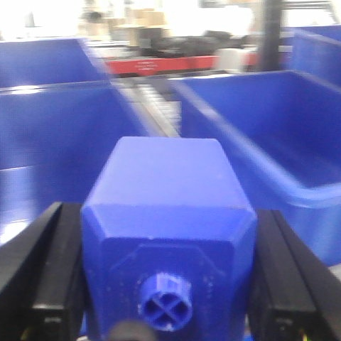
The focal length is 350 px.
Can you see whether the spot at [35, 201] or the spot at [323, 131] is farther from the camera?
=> the spot at [323, 131]
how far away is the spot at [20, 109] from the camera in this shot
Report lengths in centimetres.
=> 70.9 cm
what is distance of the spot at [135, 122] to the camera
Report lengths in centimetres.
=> 61.5 cm
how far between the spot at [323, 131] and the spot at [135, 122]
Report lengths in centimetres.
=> 46.8 cm
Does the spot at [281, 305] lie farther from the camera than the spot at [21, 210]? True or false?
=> false
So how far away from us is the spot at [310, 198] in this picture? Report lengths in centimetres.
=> 43.3 cm
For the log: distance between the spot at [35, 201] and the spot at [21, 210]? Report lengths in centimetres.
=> 4.0 cm
